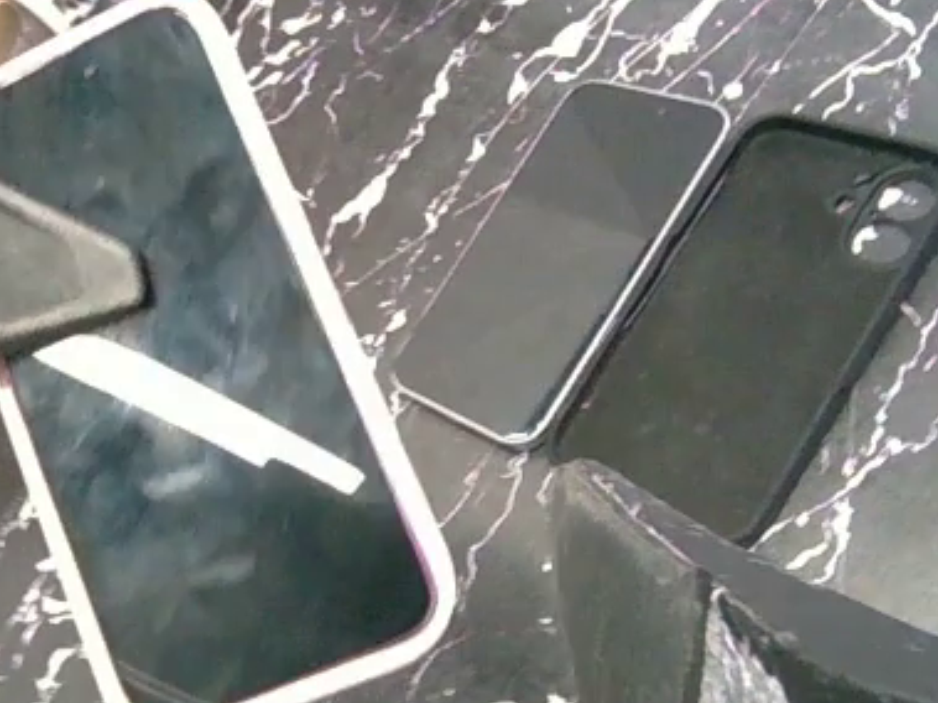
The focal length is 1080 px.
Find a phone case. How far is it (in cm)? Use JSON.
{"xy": [751, 337], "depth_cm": 34.6}
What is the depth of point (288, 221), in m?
0.220
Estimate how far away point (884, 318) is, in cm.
32.4
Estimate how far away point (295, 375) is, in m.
0.216
